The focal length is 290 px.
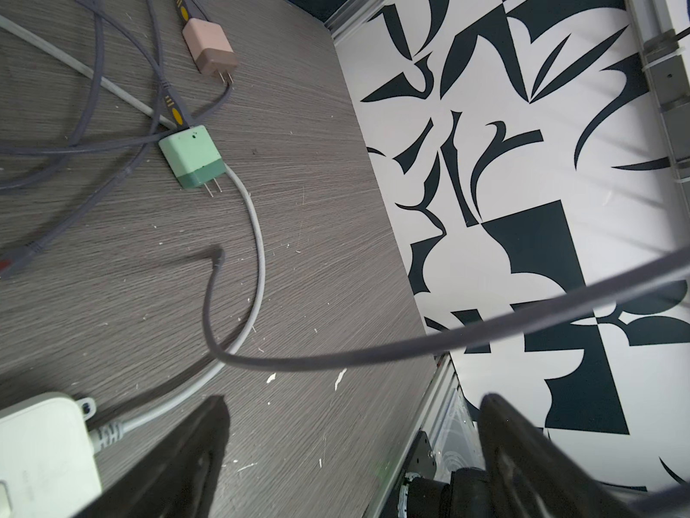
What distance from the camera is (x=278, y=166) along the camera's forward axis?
38.9cm

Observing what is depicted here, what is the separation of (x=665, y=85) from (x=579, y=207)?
0.180 meters

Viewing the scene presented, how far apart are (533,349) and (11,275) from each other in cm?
73.7

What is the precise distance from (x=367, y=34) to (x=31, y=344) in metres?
0.690

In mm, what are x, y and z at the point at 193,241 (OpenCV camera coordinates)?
(-144, -17, 277)

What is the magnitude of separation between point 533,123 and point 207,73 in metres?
0.512

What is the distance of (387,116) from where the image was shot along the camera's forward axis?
62.0 cm

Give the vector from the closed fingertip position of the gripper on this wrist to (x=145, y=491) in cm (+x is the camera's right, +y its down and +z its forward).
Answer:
(-4.2, -0.3, -3.5)

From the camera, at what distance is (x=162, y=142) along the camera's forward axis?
0.838ft

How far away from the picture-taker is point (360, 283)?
0.488 metres

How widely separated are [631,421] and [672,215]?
1.178ft

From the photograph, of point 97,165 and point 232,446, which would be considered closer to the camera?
point 97,165

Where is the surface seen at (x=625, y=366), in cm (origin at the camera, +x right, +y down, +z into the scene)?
(50.1, 18.0, 51.6)

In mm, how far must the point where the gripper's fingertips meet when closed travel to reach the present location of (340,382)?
320

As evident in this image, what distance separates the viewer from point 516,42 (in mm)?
475

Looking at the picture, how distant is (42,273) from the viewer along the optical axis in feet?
0.634

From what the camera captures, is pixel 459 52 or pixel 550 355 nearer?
pixel 459 52

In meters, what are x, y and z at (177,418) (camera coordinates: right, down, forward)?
(-0.135, 0.120, 0.238)

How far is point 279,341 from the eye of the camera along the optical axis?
1.087 ft

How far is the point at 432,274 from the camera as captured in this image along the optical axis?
65.9 cm

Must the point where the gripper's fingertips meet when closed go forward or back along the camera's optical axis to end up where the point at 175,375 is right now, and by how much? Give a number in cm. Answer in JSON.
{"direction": "forward", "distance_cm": 14.6}

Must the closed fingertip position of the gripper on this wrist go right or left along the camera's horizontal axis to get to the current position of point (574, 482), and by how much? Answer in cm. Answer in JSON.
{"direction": "right", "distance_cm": 4.7}

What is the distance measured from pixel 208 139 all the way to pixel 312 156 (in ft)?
0.659

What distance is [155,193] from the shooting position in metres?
0.259

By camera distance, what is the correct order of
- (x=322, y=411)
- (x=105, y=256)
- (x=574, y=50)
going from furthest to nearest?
(x=574, y=50), (x=322, y=411), (x=105, y=256)

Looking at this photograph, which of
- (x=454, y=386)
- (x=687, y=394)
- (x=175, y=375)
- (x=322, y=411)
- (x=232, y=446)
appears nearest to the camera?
(x=175, y=375)

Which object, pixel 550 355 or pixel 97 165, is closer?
pixel 97 165
